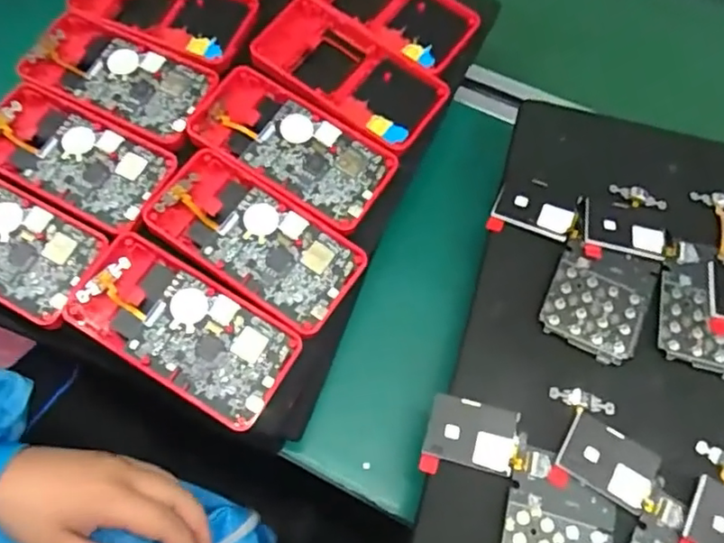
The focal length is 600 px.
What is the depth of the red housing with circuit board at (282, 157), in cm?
36.9
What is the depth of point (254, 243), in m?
0.337
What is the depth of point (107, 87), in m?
0.374
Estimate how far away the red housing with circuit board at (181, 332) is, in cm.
32.8
